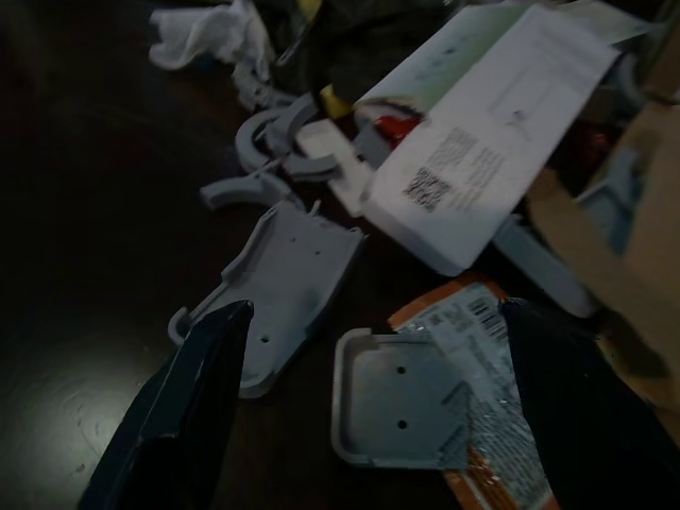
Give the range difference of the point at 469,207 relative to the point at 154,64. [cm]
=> -15 cm
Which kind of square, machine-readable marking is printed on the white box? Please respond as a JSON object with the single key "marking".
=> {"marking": "QR code"}
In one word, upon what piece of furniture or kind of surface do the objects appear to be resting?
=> Table
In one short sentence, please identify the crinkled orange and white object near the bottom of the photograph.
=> It is a plastic packet with printed text.
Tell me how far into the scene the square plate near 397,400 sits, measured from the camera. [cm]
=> 15 cm
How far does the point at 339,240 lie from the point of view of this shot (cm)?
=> 19 cm
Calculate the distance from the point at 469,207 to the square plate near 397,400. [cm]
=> 8 cm
